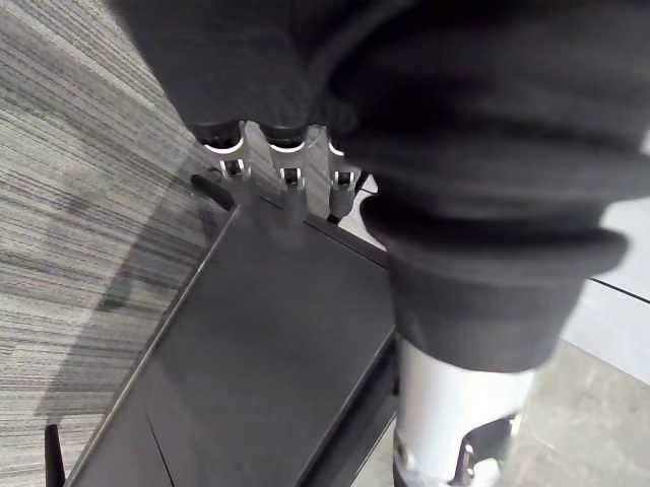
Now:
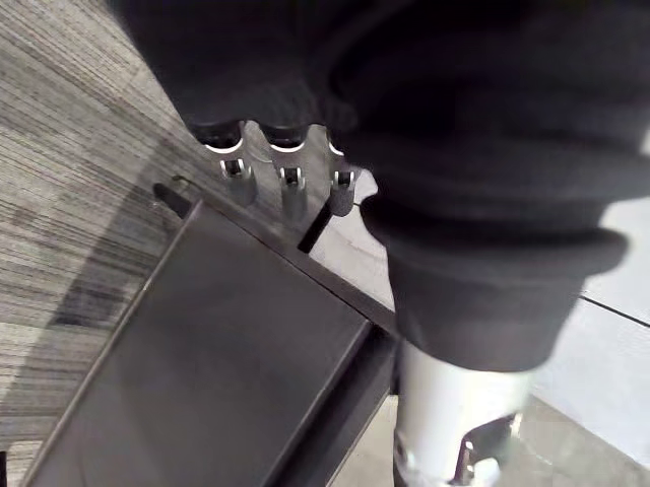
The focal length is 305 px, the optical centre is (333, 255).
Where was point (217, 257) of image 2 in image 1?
[269, 241]
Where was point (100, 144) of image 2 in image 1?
[145, 138]
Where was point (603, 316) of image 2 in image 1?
[611, 295]
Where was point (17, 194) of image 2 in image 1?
[73, 184]
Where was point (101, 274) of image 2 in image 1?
[145, 260]
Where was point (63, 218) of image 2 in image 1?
[113, 207]
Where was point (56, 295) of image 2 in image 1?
[105, 279]
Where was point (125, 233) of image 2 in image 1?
[166, 222]
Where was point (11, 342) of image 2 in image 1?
[65, 322]
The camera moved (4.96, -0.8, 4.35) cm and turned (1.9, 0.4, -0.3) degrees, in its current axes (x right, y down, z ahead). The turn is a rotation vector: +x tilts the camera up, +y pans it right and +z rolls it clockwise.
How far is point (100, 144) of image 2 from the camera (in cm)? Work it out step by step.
Match in image 1: (145, 138)
Lens distortion: small
With the camera's turn undone = (145, 138) rotated by (-1.9, -0.4, 0.3) degrees = (145, 148)
Parallax in x = 145 - 100 = 45 px
Pixels from centre = 145 - 333 = -188 px
Depth = (focal length * move right - pixels from centre * move ahead) / parallax = (305 * 4.96 - (-188) * 4.35) / 45 = (1512.8 - (-817.8)) / 45 = 2330.6 / 45 = 51.8 cm
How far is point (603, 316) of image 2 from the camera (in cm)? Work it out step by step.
Match in image 1: (611, 295)
Lens distortion: small
With the camera's turn undone = (611, 295) rotated by (-1.9, -0.4, 0.3) degrees = (608, 307)
Parallax in y = 307 - 316 = -9 px, too small to triangulate
Depth by eye ~ 51.9 cm
